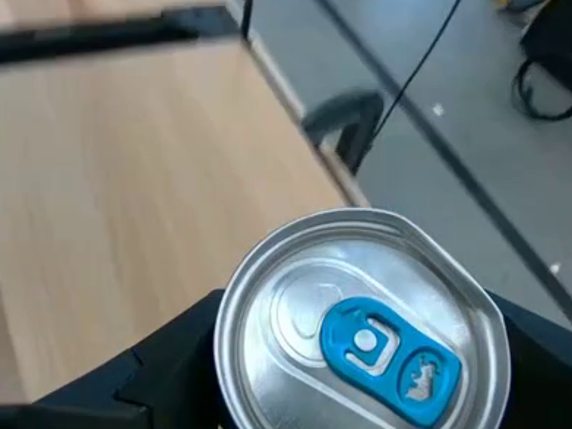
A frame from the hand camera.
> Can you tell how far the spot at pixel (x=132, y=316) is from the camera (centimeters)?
approx. 23.7 centimeters
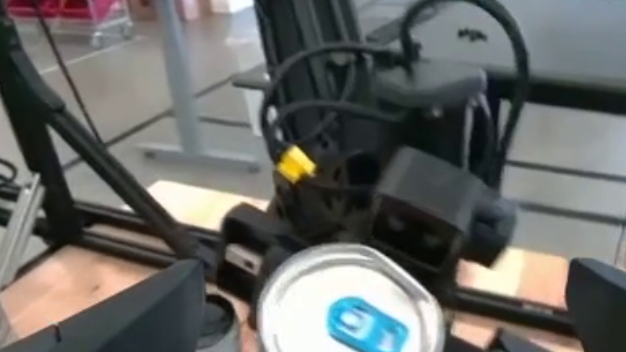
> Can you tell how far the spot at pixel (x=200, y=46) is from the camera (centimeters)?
approx. 451.9 centimeters
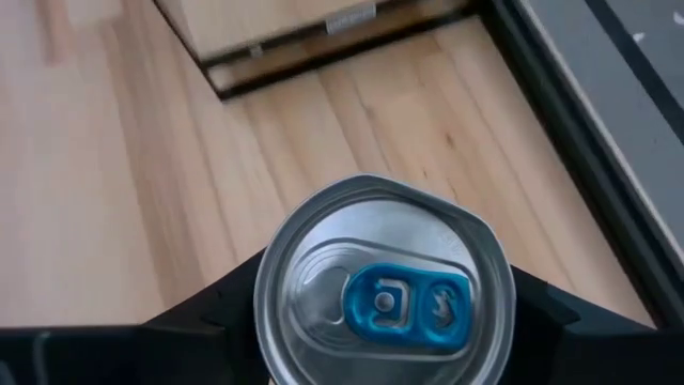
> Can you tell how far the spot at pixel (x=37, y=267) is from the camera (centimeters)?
approx. 22.0 centimeters
